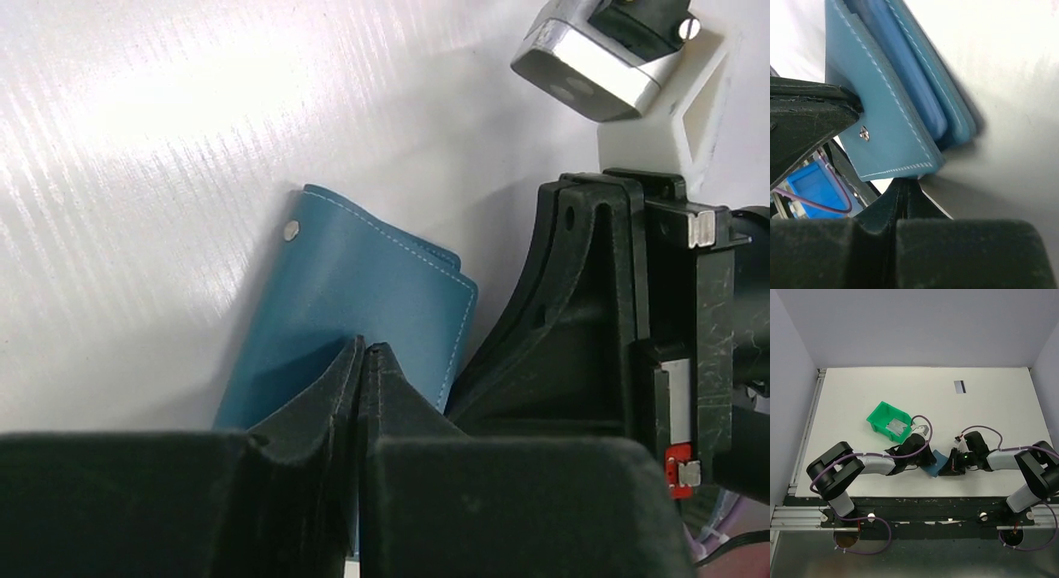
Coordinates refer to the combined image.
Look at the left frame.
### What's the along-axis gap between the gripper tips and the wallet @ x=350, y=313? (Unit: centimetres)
0.5

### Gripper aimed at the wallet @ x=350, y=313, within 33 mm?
yes

